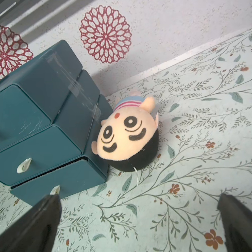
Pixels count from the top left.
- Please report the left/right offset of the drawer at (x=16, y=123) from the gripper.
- Best guess: 18.7 centimetres to the left.
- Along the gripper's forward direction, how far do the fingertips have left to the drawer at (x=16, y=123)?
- Around 15.6 centimetres to go.
